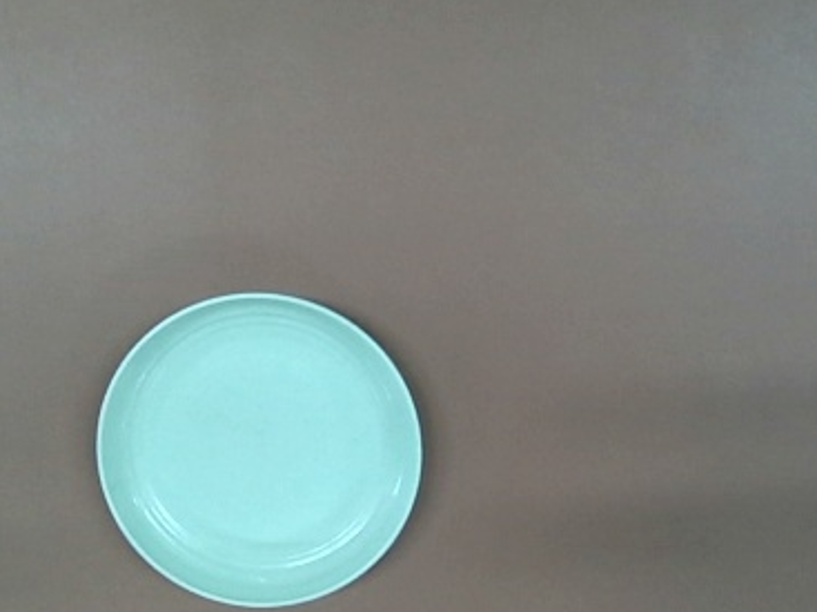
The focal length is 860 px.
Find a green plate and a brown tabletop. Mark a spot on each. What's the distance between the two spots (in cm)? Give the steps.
Green plate: at (261, 452), depth ≈ 54.6 cm
Brown tabletop: at (706, 190), depth ≈ 51.1 cm
Offset in the image plane ≈ 31.2 cm
Depth offset = 54.6 - 51.1 = 3.5 cm
Distance = sqrt(offset in the image plane^2 + depth offset^2) = sqrt(31.2^2 + 3.5^2) = 31.4 cm
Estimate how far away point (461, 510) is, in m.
0.55
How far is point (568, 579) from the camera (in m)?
0.56
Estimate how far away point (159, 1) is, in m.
0.50
